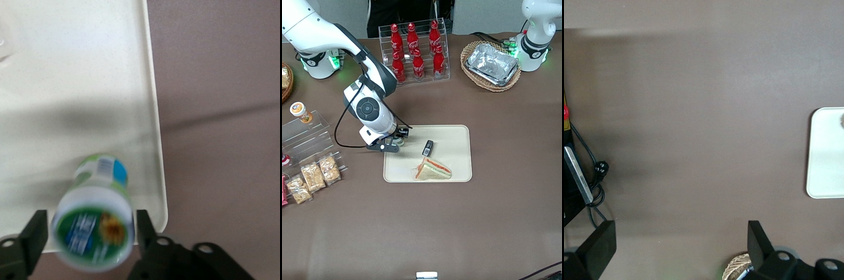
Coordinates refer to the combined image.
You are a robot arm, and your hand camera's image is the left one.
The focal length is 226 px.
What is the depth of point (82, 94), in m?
0.203
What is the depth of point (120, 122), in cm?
20.9
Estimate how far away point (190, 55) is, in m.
0.190
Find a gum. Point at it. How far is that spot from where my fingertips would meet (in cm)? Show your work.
Where the fingertips would meet: pixel (93, 217), depth ≈ 15.5 cm
Gum: pixel (93, 230), depth ≈ 14.0 cm
Forward = object depth - fingertip depth = 14.0 - 15.5 = -1.5 cm
Right of the fingertips ≈ 0.1 cm
Down from the fingertips ≈ 0.3 cm
Straight-line distance = √(forward² + right² + down²) = √((-1.5)² + 0.1² + 0.3²) = 1.5 cm
